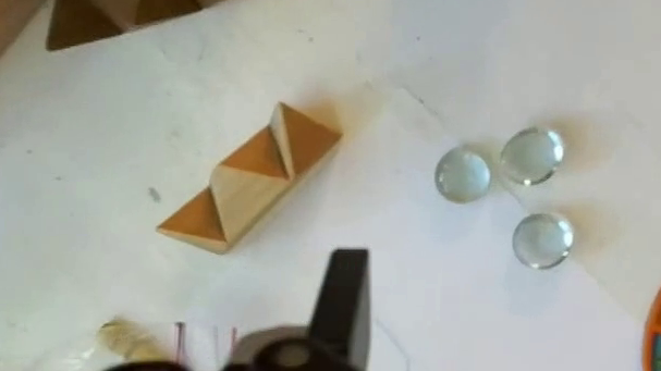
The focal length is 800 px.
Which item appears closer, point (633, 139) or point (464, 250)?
point (633, 139)

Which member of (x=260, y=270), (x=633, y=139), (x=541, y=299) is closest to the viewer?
(x=633, y=139)

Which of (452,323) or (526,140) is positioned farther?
(452,323)

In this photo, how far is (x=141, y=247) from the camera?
0.300 meters

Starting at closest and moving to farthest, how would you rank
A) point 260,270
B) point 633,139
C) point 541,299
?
point 633,139
point 541,299
point 260,270

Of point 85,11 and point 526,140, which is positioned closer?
point 526,140

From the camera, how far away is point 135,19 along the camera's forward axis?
0.259 metres

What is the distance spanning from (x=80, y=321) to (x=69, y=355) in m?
0.015

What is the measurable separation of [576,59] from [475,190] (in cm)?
5.3

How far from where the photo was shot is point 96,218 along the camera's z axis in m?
0.302

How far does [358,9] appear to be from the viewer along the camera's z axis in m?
0.258

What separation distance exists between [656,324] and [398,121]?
10.9cm

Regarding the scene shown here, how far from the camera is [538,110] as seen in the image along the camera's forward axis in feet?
0.817

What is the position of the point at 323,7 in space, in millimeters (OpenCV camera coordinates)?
(-2, -58, 261)

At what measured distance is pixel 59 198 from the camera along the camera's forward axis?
304 millimetres

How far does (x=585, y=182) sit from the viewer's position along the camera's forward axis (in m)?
0.250

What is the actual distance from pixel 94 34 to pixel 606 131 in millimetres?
170

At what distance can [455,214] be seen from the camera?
0.265 m

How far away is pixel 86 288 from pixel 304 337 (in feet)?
0.687

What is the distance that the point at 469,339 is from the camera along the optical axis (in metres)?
0.274

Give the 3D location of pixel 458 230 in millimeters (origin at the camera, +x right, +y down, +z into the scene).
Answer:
(43, 15, 266)

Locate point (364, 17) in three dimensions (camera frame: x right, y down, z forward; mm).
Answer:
(11, -54, 258)

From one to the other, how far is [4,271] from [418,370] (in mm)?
160
